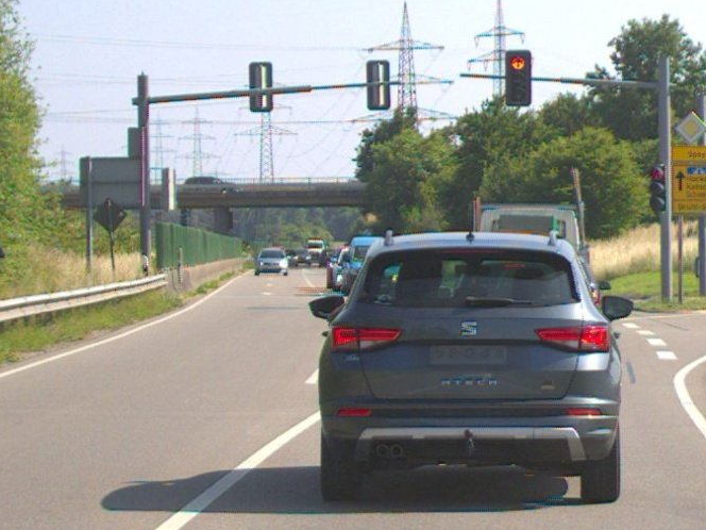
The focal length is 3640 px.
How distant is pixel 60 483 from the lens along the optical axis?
23057 millimetres

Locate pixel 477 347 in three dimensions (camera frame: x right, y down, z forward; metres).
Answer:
(0.71, 0.46, 20.67)

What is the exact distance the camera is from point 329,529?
64.1 ft

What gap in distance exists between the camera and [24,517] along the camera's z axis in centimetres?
2026

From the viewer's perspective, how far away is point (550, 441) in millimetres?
20442

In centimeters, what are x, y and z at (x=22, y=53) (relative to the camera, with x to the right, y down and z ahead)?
(-625, -397, 6954)

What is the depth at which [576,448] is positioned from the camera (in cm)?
2065

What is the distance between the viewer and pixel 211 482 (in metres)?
23.2

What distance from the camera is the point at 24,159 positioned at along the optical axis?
71.6 m

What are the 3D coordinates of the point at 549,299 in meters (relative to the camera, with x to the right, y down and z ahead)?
(1.11, 0.19, 20.68)

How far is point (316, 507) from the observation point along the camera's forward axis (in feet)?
69.3

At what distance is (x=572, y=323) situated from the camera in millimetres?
20654
